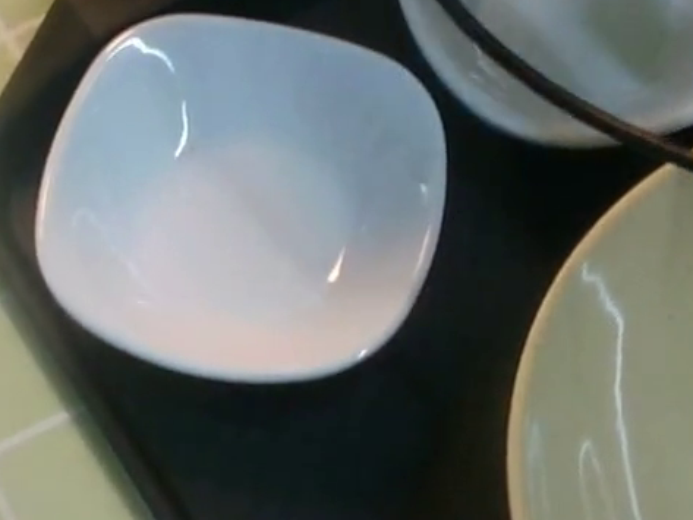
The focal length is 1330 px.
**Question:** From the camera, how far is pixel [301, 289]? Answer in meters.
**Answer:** 0.436

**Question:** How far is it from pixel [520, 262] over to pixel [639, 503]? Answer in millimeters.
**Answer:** 91

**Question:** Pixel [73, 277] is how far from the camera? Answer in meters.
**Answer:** 0.414

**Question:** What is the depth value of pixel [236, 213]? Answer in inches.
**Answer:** 17.7

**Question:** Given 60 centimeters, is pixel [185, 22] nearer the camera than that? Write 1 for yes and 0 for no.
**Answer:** 1

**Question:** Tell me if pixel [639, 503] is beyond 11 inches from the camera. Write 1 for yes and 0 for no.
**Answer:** 1

